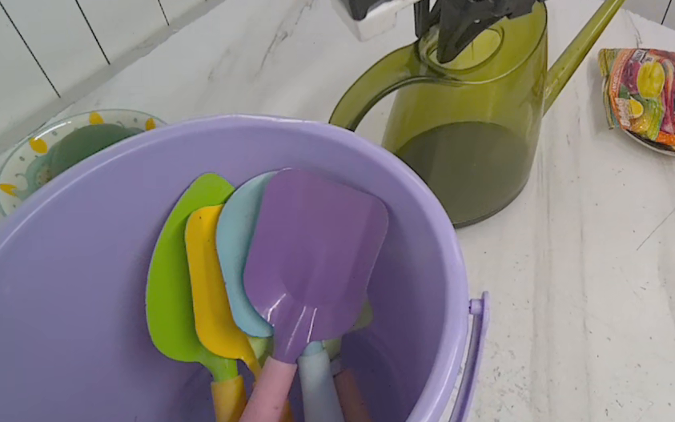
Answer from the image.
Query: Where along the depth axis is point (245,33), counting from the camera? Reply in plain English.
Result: The range from the camera to point (245,33) is 64.1 cm.
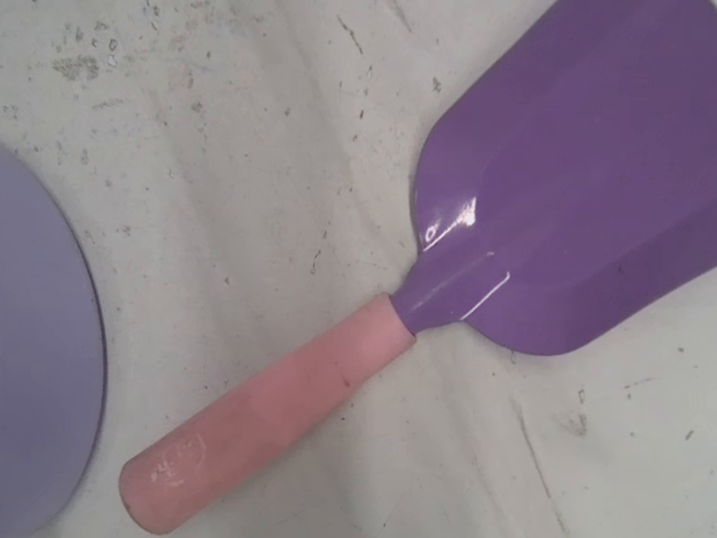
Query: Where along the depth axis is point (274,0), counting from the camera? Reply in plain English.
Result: The range from the camera to point (274,0) is 19.5 cm.
